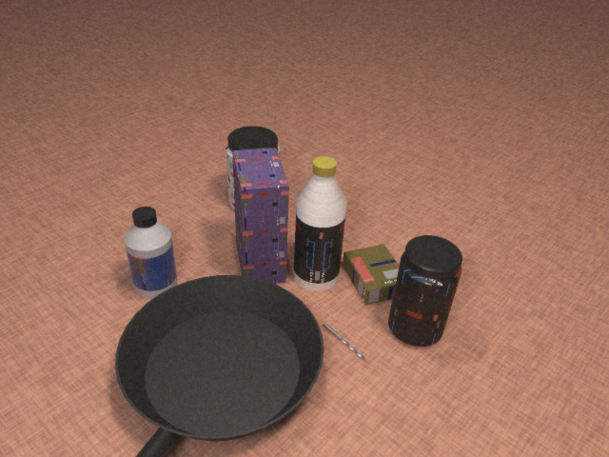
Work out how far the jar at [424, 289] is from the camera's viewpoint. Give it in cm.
About 64 cm
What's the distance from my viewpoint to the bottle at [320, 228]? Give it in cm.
About 71 cm
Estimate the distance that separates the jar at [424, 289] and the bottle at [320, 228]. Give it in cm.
About 16 cm
